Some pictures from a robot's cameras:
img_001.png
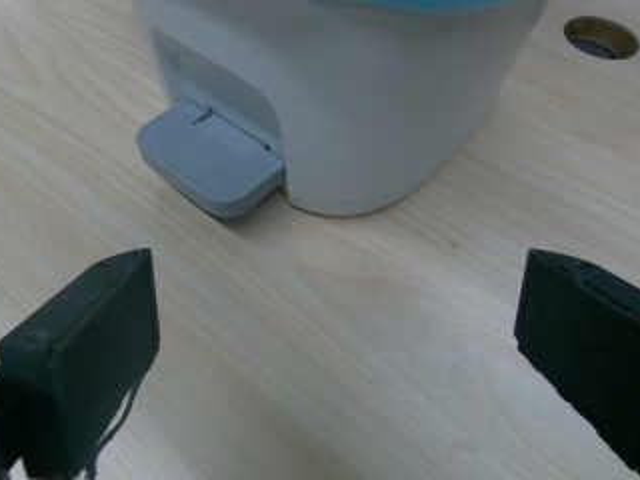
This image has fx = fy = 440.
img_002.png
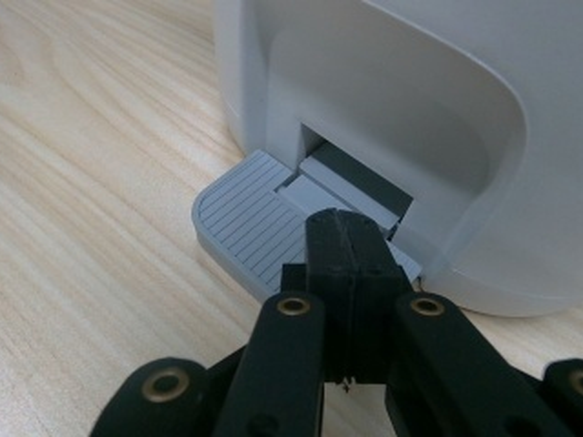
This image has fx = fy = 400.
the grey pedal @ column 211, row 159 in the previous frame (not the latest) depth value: 19.5 centimeters.
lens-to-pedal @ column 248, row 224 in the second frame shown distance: 12.1 centimeters.
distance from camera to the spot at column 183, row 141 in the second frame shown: 15.6 centimeters.
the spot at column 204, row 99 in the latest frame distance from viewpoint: 17.3 centimeters.
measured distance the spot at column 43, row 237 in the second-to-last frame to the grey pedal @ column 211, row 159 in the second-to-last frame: 9.3 centimeters.
